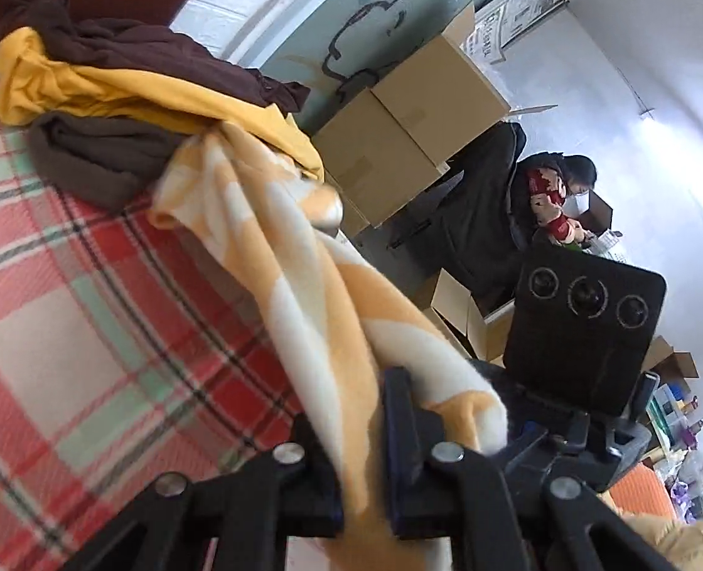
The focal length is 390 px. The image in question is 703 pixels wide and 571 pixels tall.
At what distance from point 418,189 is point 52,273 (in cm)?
102.1

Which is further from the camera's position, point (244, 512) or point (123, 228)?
point (123, 228)

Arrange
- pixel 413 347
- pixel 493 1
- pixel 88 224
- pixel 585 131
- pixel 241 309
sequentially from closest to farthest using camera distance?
pixel 413 347, pixel 88 224, pixel 241 309, pixel 493 1, pixel 585 131

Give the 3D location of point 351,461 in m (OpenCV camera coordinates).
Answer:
(0.000, 0.041, 0.083)

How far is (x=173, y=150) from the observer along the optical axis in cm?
30.9

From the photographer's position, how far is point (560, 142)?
2.062m

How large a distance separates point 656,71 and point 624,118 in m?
0.507

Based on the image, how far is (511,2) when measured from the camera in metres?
1.066

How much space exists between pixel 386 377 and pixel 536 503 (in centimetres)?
5.5

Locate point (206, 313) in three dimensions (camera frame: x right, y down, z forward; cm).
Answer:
(-12.1, 2.3, 30.6)

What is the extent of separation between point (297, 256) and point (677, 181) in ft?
9.492

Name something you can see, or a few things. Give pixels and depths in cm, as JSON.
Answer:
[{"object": "orange-and-white striped garment", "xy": [310, 290], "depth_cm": 11.5}, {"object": "seated person", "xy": [555, 190], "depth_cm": 149.5}, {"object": "plaid bedspread", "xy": [40, 278], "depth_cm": 20.0}]

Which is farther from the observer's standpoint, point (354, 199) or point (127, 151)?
point (354, 199)

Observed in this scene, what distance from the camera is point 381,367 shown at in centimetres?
11.3

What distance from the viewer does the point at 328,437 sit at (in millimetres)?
86

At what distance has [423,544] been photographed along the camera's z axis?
0.075 metres

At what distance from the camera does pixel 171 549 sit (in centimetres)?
5.1

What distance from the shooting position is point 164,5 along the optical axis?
0.336 meters
